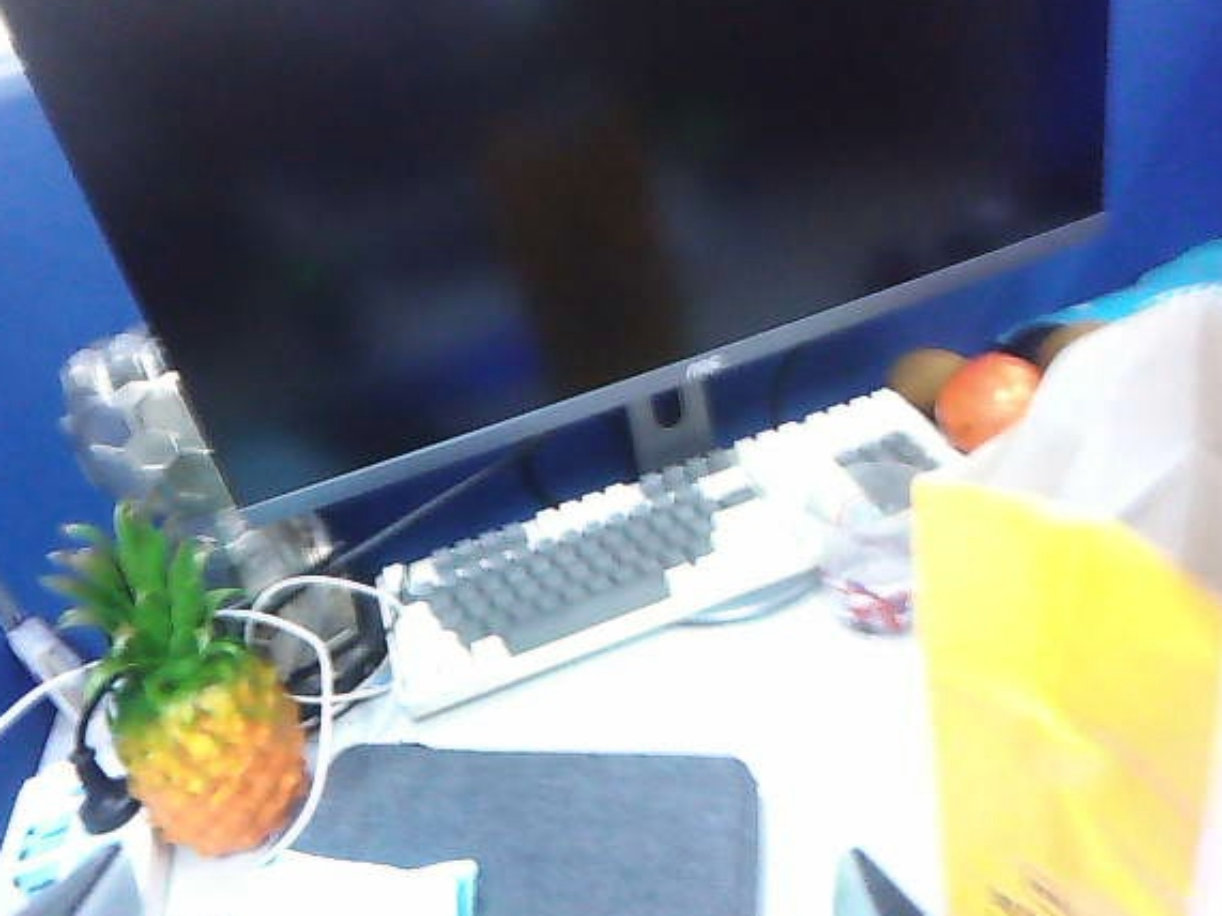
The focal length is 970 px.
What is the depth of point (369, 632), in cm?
70.9
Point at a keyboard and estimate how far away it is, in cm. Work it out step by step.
Location: (621, 563)
Endpoints: (390, 647), (948, 449)
Size in pixels = sqrt((948 - 390)^2 + (647 - 449)^2) = 592 px
True size: about 43.0 cm
Depth = focal length * true size / size in pixels = 970 * 43.0 / 592 = 70.5 cm
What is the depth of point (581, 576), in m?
0.69
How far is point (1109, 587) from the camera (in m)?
0.26
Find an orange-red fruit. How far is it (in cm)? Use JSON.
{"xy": [987, 394], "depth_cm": 68.5}
